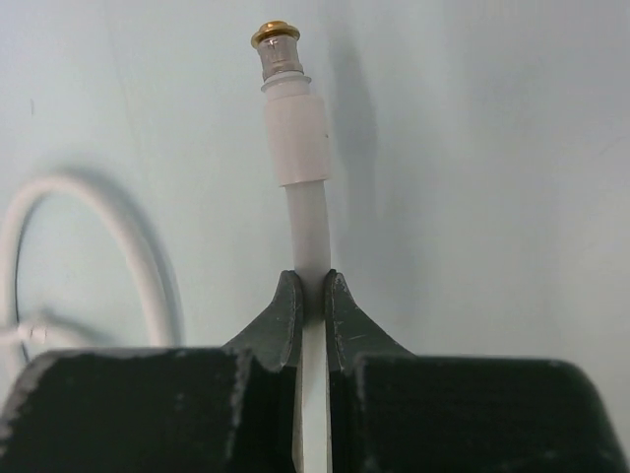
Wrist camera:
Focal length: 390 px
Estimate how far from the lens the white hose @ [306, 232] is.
13.4 cm
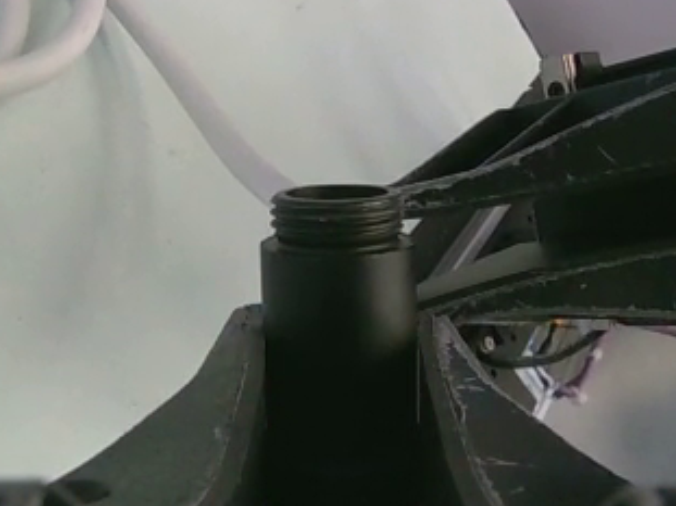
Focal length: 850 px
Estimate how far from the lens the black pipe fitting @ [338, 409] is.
12.4 cm
